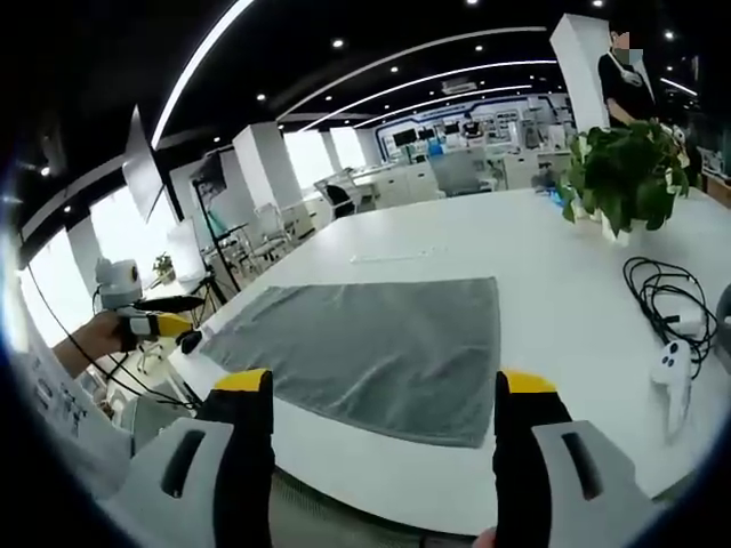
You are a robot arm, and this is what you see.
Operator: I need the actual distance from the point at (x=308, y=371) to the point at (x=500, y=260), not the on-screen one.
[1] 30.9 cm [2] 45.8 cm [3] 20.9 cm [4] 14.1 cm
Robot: 2
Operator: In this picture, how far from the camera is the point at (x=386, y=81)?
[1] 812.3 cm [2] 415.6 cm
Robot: 2
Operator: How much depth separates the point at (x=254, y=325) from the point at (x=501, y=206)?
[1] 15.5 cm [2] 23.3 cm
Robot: 2
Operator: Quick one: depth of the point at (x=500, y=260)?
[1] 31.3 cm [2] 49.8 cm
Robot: 2
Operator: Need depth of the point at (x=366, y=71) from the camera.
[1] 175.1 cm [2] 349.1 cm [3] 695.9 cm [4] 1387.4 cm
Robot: 2
